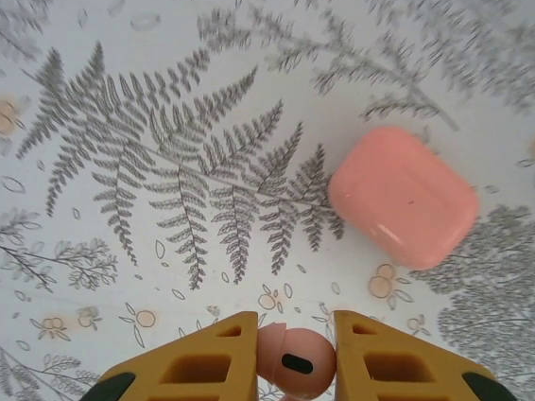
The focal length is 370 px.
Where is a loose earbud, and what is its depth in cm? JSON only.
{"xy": [294, 358], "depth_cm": 8.2}
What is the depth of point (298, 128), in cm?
16.5
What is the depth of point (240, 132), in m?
0.164
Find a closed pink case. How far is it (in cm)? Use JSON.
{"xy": [405, 195], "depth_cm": 14.9}
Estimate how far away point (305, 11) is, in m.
0.160
